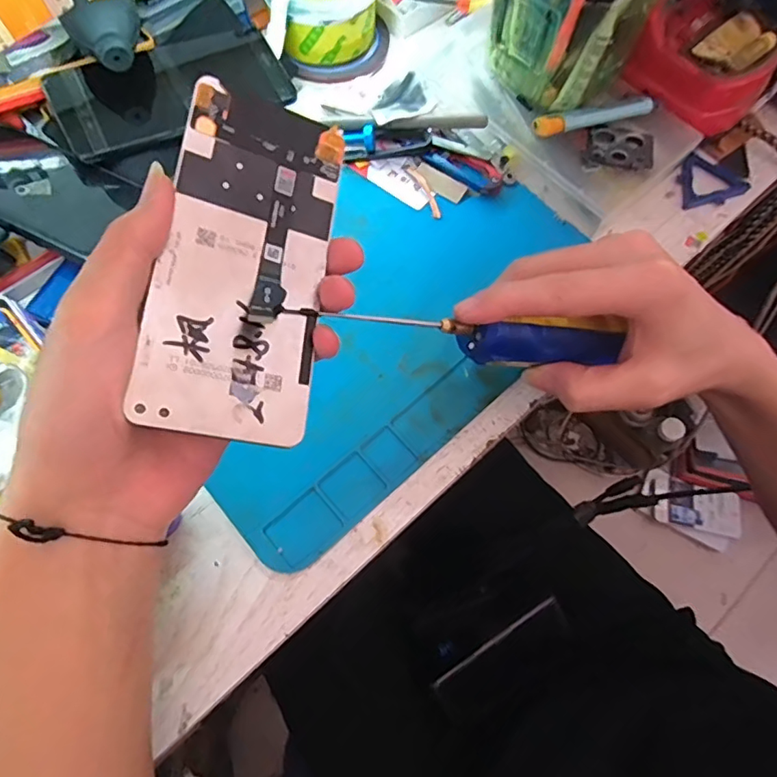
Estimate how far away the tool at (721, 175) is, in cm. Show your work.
Edge pixels: (676, 181), (749, 182)
True size across the view ≈ 5.4 cm
Size in pixels = √((749 − 676)² + (182 − 181)²) = 73 px
Focal length ≈ 520 px
Depth = focal length × true size ÷ size in pixels = 520 × 5.4 ÷ 73 = 38.5 cm
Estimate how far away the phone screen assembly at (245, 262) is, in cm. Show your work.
Edge pixels: (279, 106), (208, 437)
True size across the view ≈ 14.3 cm
Size in pixels = √((279 − 208)² + (437 − 106)²) = 339 px
Depth = focal length × true size ÷ size in pixels = 520 × 14.3 ÷ 339 = 21.9 cm
